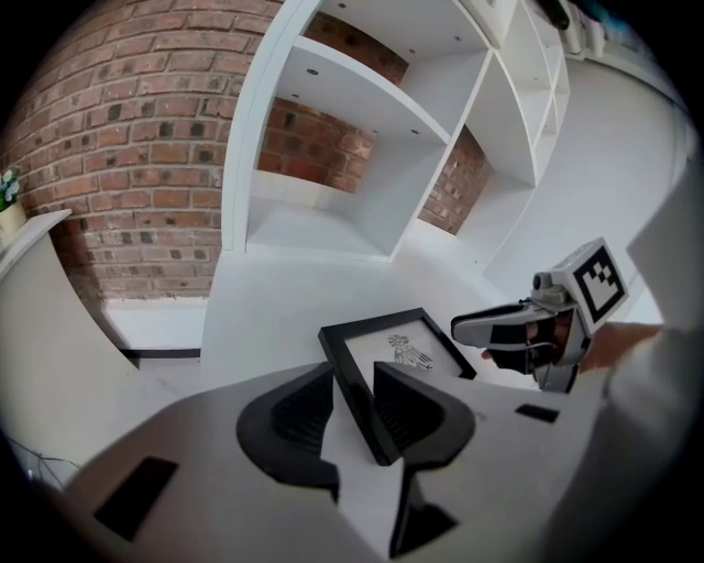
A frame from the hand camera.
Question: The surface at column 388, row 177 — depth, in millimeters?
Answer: Approximately 320mm.

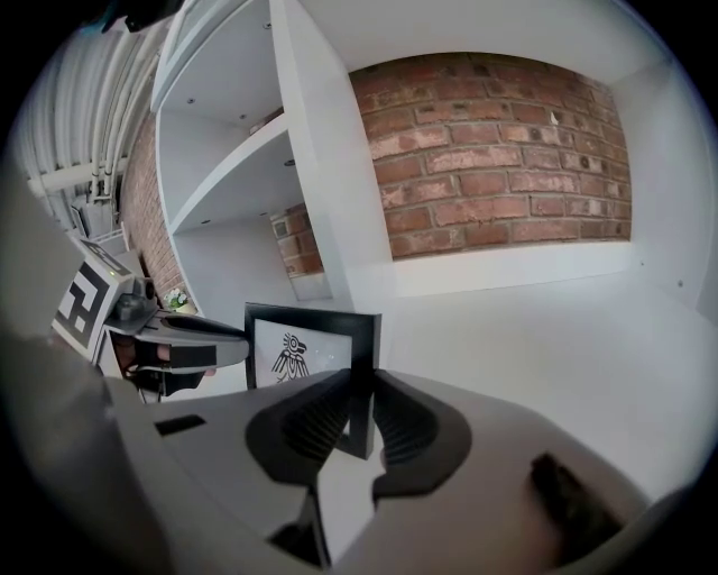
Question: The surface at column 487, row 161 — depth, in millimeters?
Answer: Approximately 273mm.

